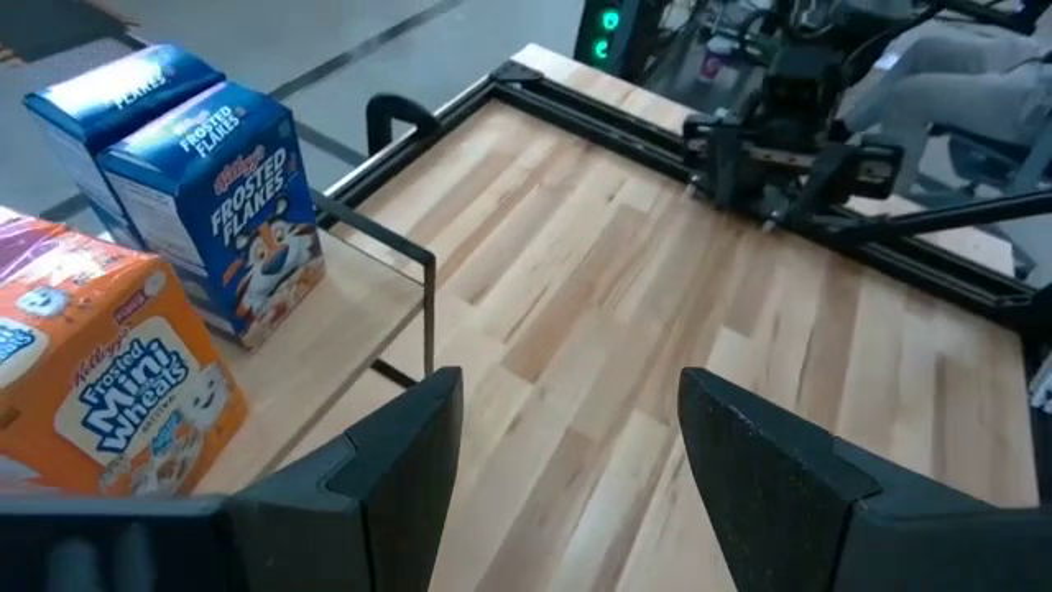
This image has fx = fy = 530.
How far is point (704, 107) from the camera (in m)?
2.117
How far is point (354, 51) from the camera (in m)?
2.436
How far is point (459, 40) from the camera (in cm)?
264.5
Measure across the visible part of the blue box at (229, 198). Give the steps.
Real size ≈ 12.2 cm
Opposite edges: (176, 109), (294, 305)
Size in pixels = √((294 - 176)² + (305 - 109)²) = 229 px
